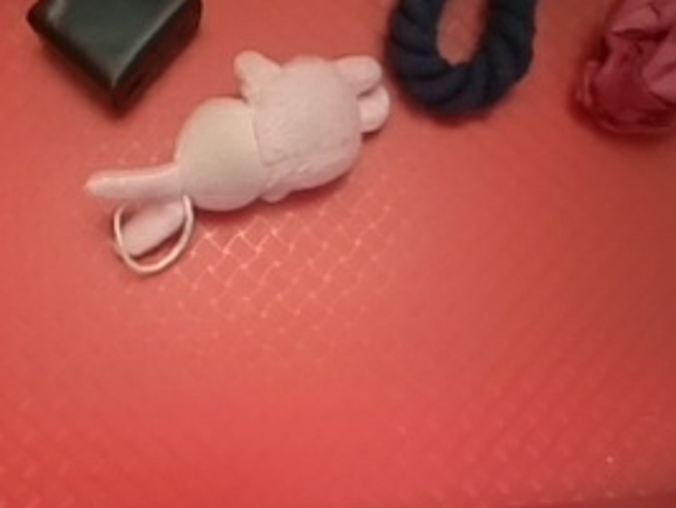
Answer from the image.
> What's the camera's distance to the spot at pixel [293, 410], in cm?
29.2 centimetres
> At what distance from the camera does the spot at pixel [80, 303] appear, in cm?
28.9 centimetres
> Estimate how far from the lens the black box is. (in cm)
It may not be in the frame, in which case answer "null".
28.6 centimetres
